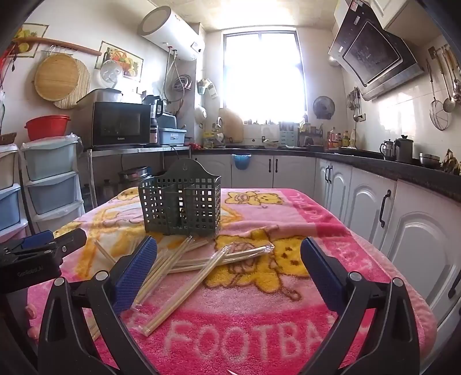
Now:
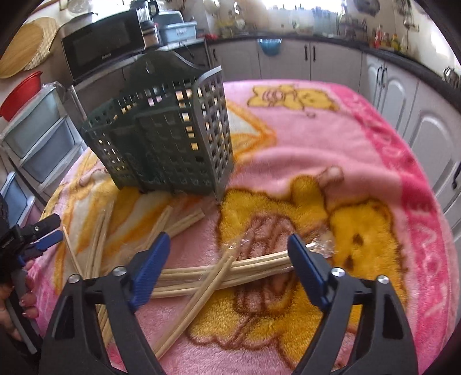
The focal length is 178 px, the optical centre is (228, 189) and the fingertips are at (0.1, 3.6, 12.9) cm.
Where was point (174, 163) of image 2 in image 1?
[196, 216]
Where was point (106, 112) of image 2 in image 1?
[149, 184]
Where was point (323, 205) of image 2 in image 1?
[268, 239]
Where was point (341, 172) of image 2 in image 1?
[277, 226]
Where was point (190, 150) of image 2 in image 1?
[207, 209]
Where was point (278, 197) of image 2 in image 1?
[244, 237]
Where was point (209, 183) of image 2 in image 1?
[212, 228]
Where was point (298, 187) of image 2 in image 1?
[254, 233]
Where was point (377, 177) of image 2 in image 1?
[300, 226]
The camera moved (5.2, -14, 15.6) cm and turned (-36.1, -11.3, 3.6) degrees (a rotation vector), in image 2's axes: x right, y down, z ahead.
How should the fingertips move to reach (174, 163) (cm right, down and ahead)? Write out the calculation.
In image 1: (196, 216)
Lens distortion: small
Without the rotation = (196, 216) rotated by (36.1, 11.3, -3.6) degrees = (229, 98)
Shift in y = 98 - 163 = -65 px
Pixels from centre = 98 - 189 = -91 px
Depth = (focal length × move down - pixels from centre × move ahead) / shift = (178 × (-14) - (-91) × 15.6) / (-65) = (-2492 - (-1419.6)) / (-65) = -1072.4 / (-65) = 16.5 cm
Right of the camera ≈ -5.3 cm
Down from the camera ≈ -2.5 cm
Offset = (right, down, depth) - fingertips = (-5.3, -2.5, 16.5) - (0.1, 3.6, 12.9) = (-5.4, -6.1, 3.6) cm
Would the fingertips close on that exact spot? no
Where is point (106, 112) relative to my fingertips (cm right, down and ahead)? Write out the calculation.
In image 1: (149, 184)
Lens distortion: too large to triangulate
Estimated depth ≈ 18.9 cm
Right of the camera ≈ -17.4 cm
Down from the camera ≈ -11.0 cm
Offset = (right, down, depth) - fingertips = (-17.4, -11.0, 18.9) - (0.1, 3.6, 12.9) = (-17.5, -14.6, 6.0) cm
Would the fingertips close on that exact spot? no
